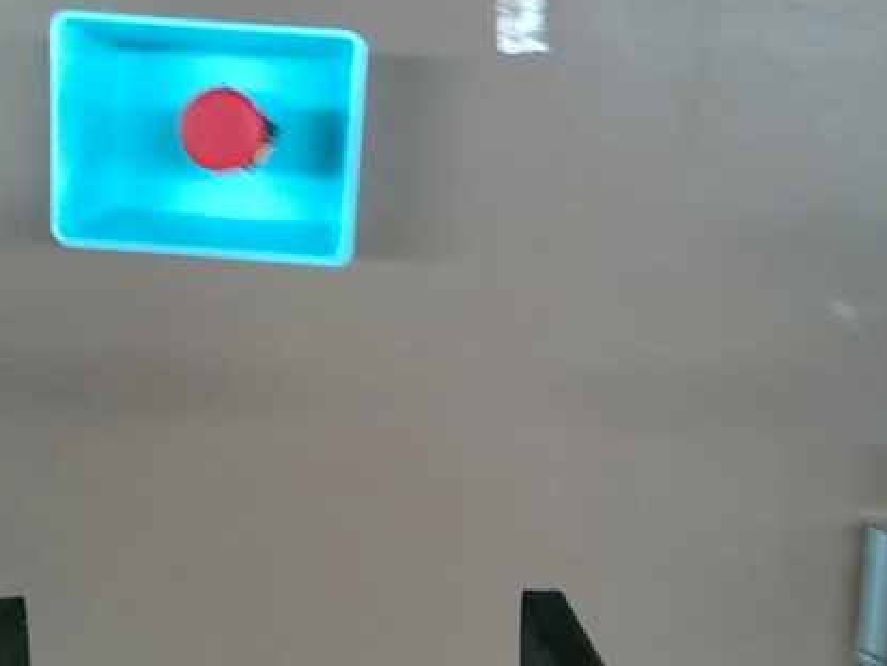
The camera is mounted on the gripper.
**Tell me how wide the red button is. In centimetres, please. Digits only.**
4.1

